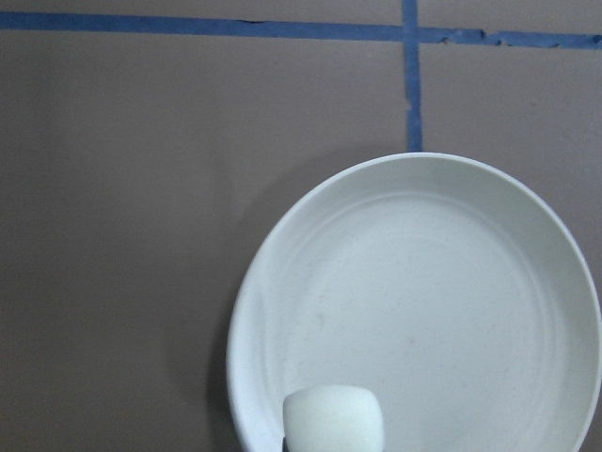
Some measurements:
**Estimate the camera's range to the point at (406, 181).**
24.4 centimeters.

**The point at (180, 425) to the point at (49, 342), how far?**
7.9 centimeters.

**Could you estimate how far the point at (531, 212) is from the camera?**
24.7 centimeters.

